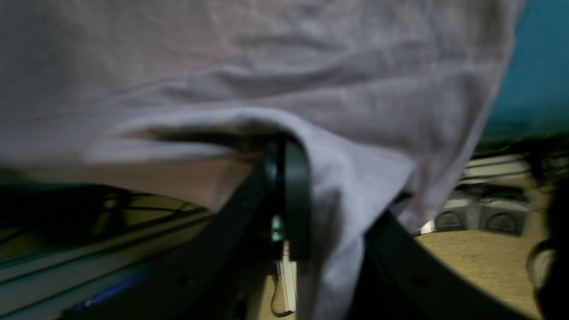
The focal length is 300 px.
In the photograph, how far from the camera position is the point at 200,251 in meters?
0.067

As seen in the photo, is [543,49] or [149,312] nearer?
[149,312]

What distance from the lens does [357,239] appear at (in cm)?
7.3

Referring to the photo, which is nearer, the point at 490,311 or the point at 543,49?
the point at 490,311

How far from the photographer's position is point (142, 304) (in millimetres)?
52

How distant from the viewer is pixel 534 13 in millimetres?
140

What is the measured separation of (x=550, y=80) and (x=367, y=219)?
13.7 centimetres

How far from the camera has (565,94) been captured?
5.31 inches

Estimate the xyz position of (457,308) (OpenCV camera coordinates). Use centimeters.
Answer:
(2.9, 2.5, 4.6)

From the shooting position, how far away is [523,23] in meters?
0.141

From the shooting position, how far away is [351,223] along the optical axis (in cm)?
7.5

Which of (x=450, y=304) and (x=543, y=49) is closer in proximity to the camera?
(x=450, y=304)

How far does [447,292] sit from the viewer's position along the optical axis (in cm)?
5.1

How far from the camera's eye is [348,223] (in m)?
0.076

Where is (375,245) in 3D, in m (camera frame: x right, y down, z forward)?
(0.022, 0.020, 0.068)

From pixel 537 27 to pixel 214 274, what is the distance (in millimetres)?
184

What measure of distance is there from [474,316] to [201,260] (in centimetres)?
5.2

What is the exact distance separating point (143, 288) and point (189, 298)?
0.010m

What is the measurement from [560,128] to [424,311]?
0.151m

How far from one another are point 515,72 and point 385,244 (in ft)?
0.441

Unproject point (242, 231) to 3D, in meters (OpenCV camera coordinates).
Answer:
(-0.010, 0.017, 0.072)
